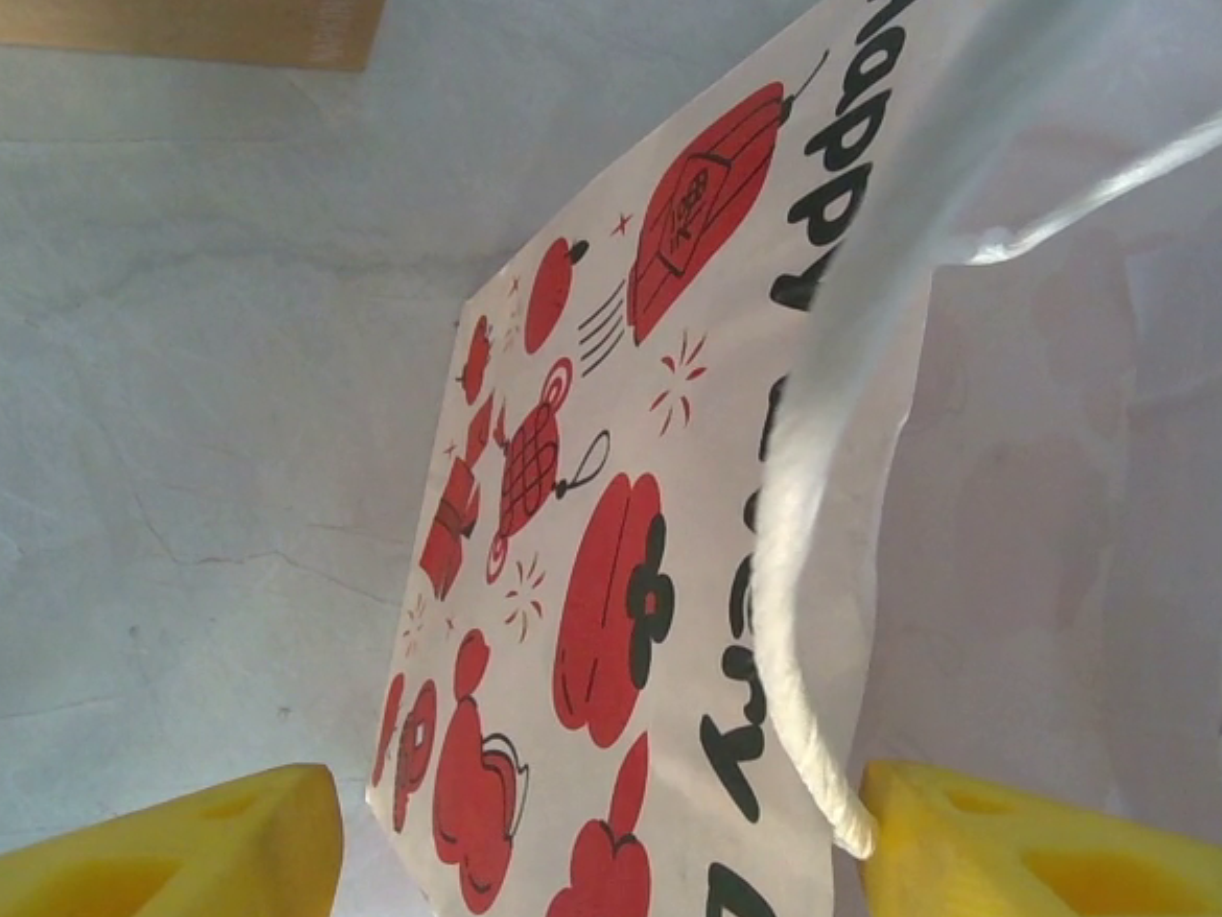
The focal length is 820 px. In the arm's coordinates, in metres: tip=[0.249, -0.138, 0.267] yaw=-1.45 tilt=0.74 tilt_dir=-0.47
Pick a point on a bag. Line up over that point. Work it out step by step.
Bag: pixel (594, 805)
Where the gripper would land: (298, 671)
Offset right in the picture ~ 0.026 m
Offset up in the picture ~ -0.013 m
Picture right, in the arm's axes = (cos(yaw), sin(yaw)) = (cos(-1.45), sin(-1.45)) = (0.121, -0.993)
Picture up, in the arm's axes = (-sin(yaw), cos(yaw)) = (0.993, 0.121)
Move = offset right * picture right + offset up * picture up = 0.026 * (0.121, -0.993) + (-0.013) * (0.993, 0.121) = (-0.010, -0.027) m
New position = tip + move = (0.249, -0.138) + (-0.010, -0.027) = (0.239, -0.165) m
Length of the move = sqrt((-0.010)**2 + (-0.027)**2) = 0.029 m
Lined up before the move (within 0.02 m)? 0.029 >= 0.02, so no
